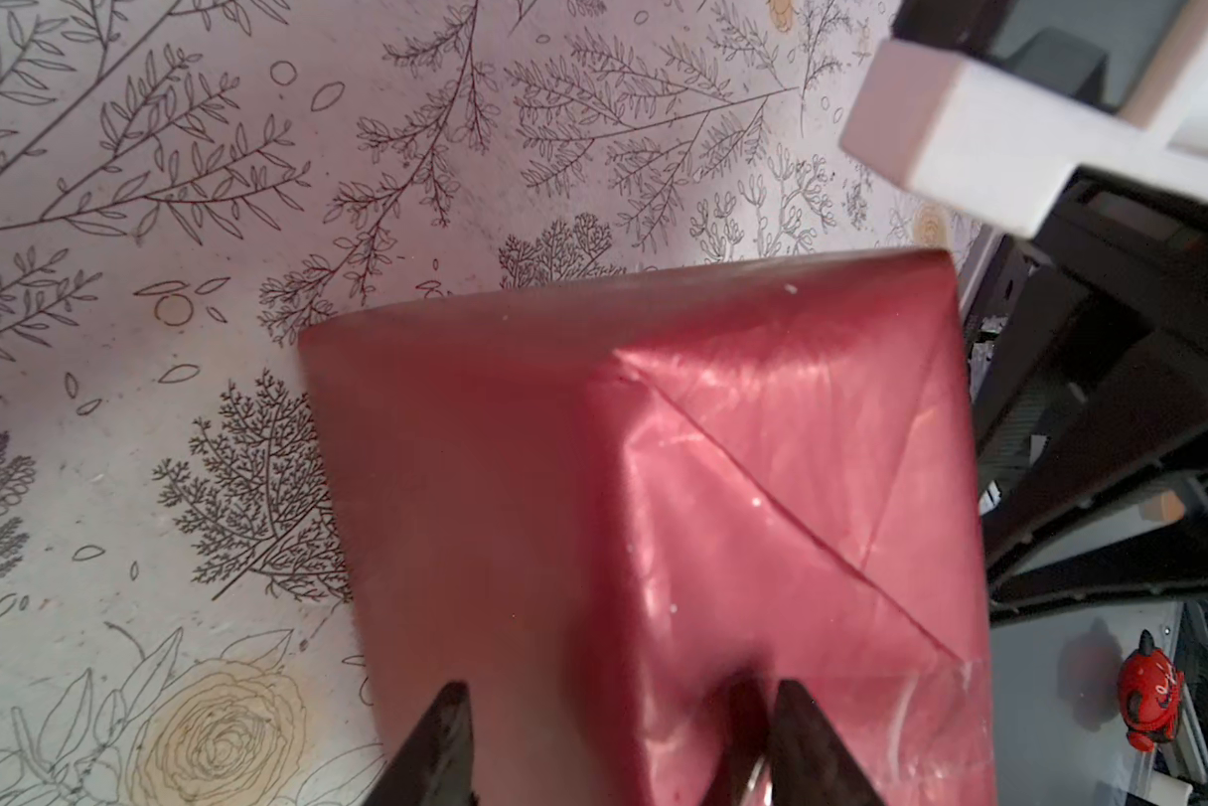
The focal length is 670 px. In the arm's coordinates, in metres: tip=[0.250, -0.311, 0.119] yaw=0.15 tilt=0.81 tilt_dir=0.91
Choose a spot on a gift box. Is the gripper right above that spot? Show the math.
Gift box: at (655, 472)
Going straight down, the gripper lands at: (618, 721)
Offset right in the picture ≈ -0.009 m (measured parallel to the ground, though from here the point appears right of the landing spot)
Offset up in the picture ≈ 0.035 m
Picture right, in the arm's axes = (cos(yaw), sin(yaw)) = (cos(0.15), sin(0.15)) = (0.989, 0.149)
Picture up, in the arm's axes = (-sin(yaw), cos(yaw)) = (-0.149, 0.989)
Move = offset right × picture right + offset up × picture up = -0.009 × (0.989, 0.149) + 0.035 × (-0.149, 0.989) = (-0.014, 0.033) m
Target = tip + move = (0.250, -0.311) + (-0.014, 0.033) = (0.236, -0.278) m
Length of the move = √((-0.014)² + 0.033²) = 0.036 m
Lined up (within 0.02 m)? 0.036 ≥ 0.02, so no
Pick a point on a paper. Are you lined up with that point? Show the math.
Paper: at (218, 25)
Going straight down, the gripper lands at: (618, 721)
Offset right in the picture ≈ -0.039 m
Offset up in the picture ≈ 0.126 m
Picture right, in the arm's axes = (cos(yaw), sin(yaw)) = (cos(0.15), sin(0.15)) = (0.989, 0.149)
Picture up, in the arm's axes = (-sin(yaw), cos(yaw)) = (-0.149, 0.989)
Move = offset right × picture right + offset up × picture up = -0.039 × (0.989, 0.149) + 0.126 × (-0.149, 0.989) = (-0.057, 0.119) m
Target = tip + move = (0.250, -0.311) + (-0.057, 0.119) = (0.193, -0.192) m
Length of the move = √((-0.057)² + 0.119²) = 0.132 m
Lined up (within 0.02 m)? 0.132 ≥ 0.02, so no
